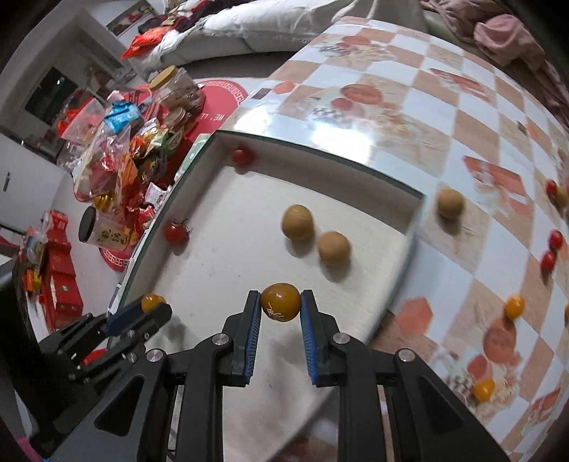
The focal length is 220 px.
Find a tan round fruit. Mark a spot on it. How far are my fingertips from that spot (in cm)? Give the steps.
Where the fingertips would meet: at (280, 302), depth ~ 12.9 cm
Tan round fruit: at (297, 225), depth ~ 16.1 cm
Ahead = object depth - fingertip depth = 16.1 - 12.9 = 3.2 cm
Right of the fingertips ~ 1.2 cm
Down from the fingertips ~ -4.9 cm
Total distance = sqrt(ahead**2 + right**2 + down**2) = sqrt(3.2**2 + 1.2**2 + (-4.9)**2) = 6.0 cm
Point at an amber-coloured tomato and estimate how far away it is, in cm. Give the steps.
Pixel: (279, 299)
Edge pixels: (280, 283), (280, 321)
Apparent span = 321 - 283 = 38 px
Actual span ~ 2.0 cm
Distance = focal length * actual span / apparent span = 220 * 2.0 / 38 = 11.6 cm
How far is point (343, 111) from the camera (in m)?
0.205
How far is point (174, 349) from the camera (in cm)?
18.7
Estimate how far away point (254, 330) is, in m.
0.087
